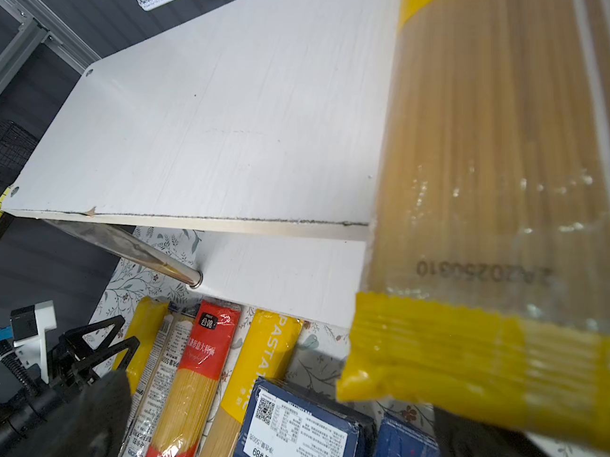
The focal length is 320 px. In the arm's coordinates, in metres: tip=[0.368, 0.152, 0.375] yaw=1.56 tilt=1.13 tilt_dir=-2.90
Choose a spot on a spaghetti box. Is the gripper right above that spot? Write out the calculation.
Spaghetti box: at (302, 454)
Going straight down, the gripper lands at: (278, 389)
Error right in the image ~ -0.123 m, after correcting for the viewing angle (in raw pixels, the point is right of the landing spot)
Error up in the image ~ -0.025 m
Image right, in the arm's axes = (cos(yaw), sin(yaw)) = (cos(1.56), sin(1.56)) = (0.011, 1.000)
Image up, in the arm's axes = (-sin(yaw), cos(yaw)) = (-1.000, 0.011)
Move = error right * image right + error up * image up = -0.123 * (0.011, 1.000) + (-0.025) * (-1.000, 0.011) = (0.024, -0.123) m
New position = tip + move = (0.368, 0.152) + (0.024, -0.123) = (0.392, 0.029) m
Distance to move = sqrt(0.024**2 + (-0.123)**2) = 0.125 m
Lined up (within 0.02 m)? 0.125 >= 0.02, so no
